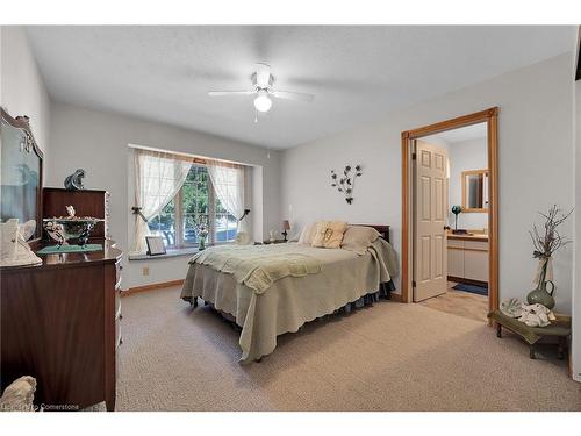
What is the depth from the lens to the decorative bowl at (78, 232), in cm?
157.5
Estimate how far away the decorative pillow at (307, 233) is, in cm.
371.5
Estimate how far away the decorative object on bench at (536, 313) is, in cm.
195.3
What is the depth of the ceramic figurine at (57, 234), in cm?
156.2
